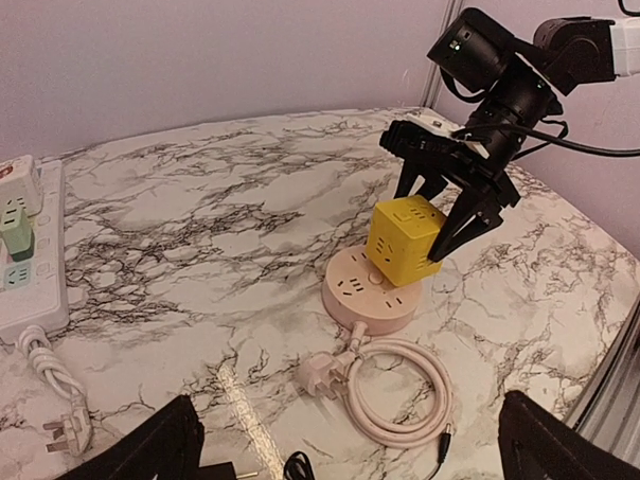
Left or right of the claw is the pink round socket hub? Hmm, right.
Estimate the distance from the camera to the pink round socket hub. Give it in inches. Its depth is about 13.3 inches.
